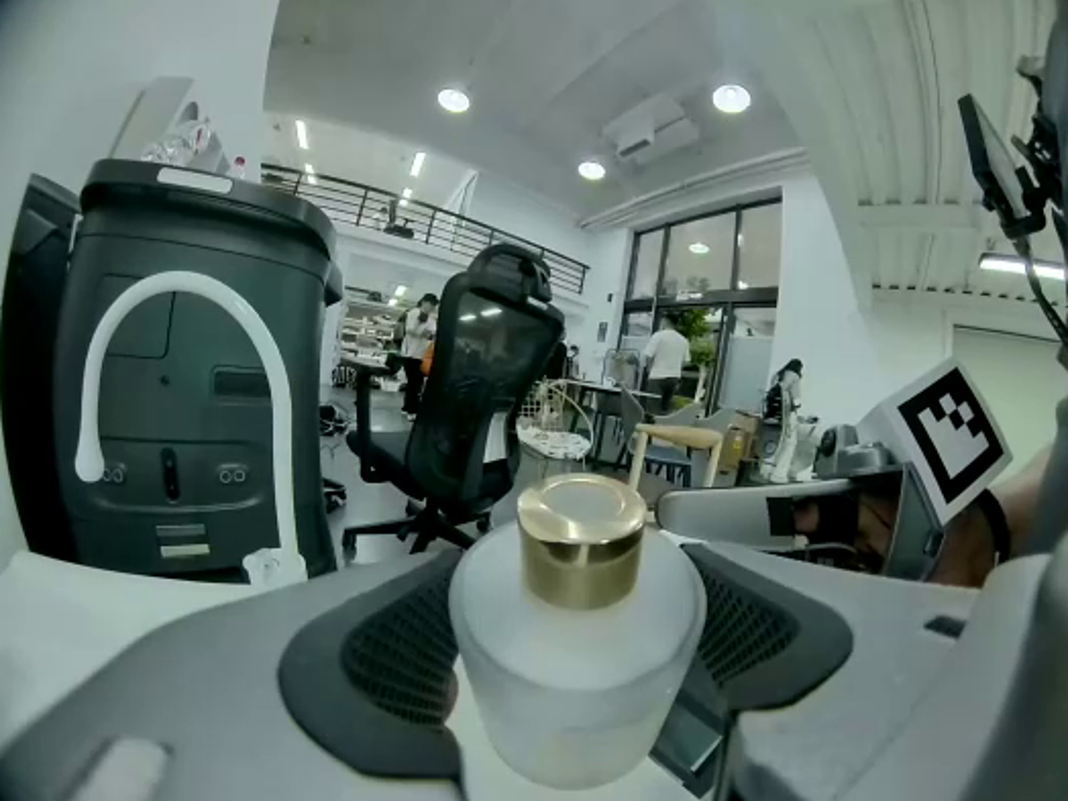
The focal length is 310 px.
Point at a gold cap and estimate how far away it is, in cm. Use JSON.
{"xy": [583, 522], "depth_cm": 6.3}
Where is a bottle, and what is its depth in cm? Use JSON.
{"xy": [577, 612], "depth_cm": 6.2}
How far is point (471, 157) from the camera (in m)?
4.503
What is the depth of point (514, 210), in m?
5.589
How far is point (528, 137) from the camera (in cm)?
448.9
